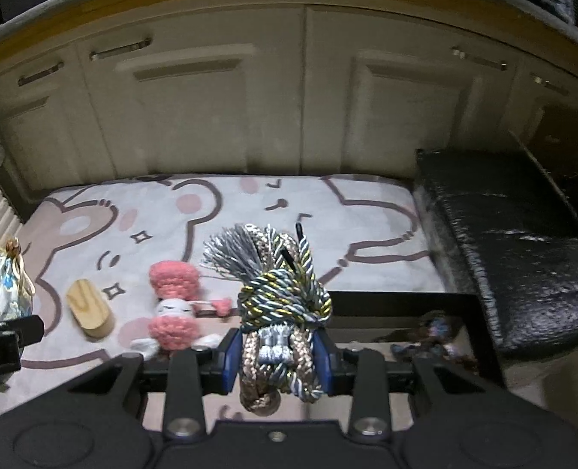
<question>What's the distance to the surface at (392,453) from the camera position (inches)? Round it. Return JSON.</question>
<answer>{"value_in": 2}</answer>
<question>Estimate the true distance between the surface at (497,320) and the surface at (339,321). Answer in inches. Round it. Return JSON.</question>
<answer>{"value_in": 7}</answer>
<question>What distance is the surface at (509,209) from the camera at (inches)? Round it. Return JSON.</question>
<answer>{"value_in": 15}</answer>
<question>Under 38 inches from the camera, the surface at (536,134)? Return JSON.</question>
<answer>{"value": true}</answer>
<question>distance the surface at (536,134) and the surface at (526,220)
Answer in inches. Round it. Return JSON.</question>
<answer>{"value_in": 9}</answer>
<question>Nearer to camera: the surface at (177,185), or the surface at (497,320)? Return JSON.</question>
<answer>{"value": "surface at (497,320)"}</answer>
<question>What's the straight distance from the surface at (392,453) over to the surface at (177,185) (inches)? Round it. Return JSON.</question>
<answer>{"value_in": 21}</answer>
